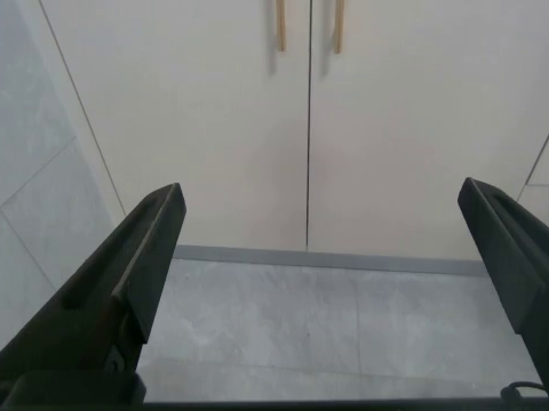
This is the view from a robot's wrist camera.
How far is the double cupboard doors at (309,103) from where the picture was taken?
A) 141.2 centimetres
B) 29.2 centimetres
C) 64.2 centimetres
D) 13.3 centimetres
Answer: C
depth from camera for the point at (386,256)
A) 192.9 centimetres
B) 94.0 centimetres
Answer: B
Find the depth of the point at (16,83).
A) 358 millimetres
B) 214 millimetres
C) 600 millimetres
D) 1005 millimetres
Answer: C
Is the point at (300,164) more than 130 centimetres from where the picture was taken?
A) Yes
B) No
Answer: B
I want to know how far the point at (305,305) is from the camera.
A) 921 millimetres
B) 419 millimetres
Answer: A
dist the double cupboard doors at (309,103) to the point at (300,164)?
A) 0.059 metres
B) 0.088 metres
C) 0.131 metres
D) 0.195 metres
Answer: C
